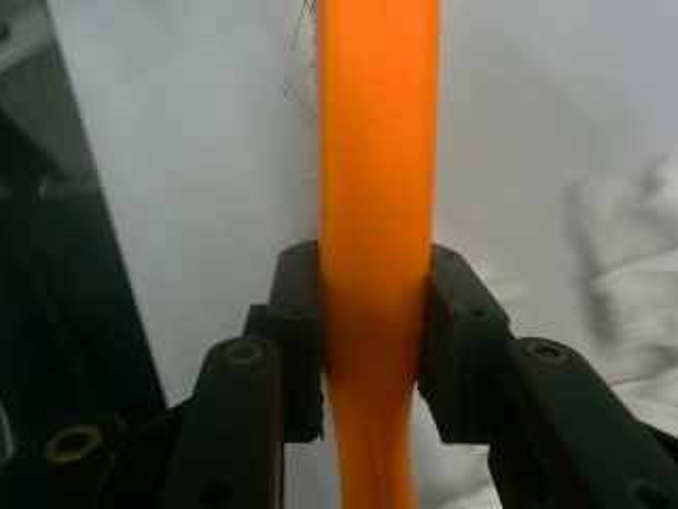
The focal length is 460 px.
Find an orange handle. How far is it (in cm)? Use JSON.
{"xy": [378, 34], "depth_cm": 7.8}
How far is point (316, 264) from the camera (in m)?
0.10
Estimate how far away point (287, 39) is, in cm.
22.0
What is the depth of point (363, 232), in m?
0.09
